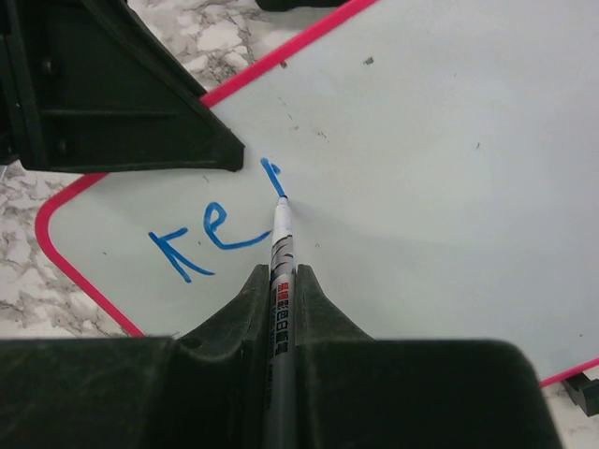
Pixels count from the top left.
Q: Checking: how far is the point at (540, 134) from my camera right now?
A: Depth: 19.4 cm.
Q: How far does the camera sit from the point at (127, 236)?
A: Somewhere near 19.0 cm.
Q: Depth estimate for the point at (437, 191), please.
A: Around 20.0 cm.
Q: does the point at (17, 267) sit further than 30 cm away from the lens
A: yep
